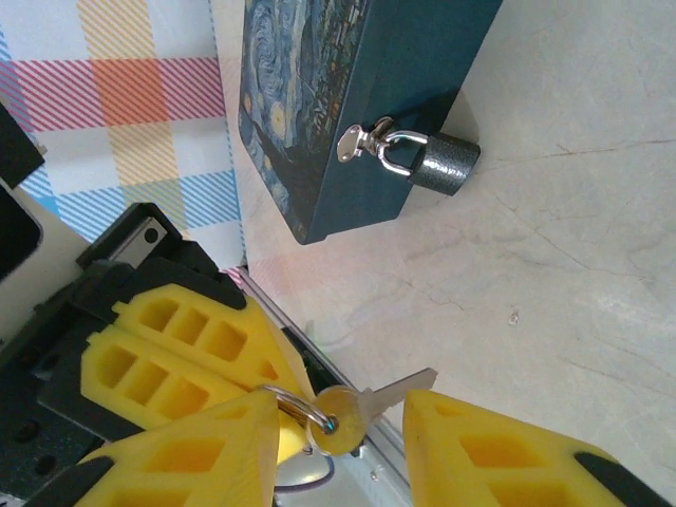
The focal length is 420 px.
> Which is further off, the small dark padlock located at (445, 163) or the key located at (353, 411)?
the small dark padlock
> Determine whether the small dark padlock located at (445, 163) is narrower than 41 millimeters.
yes
> In the real world, how long is the small dark padlock located at (445, 163)?
50 millimeters
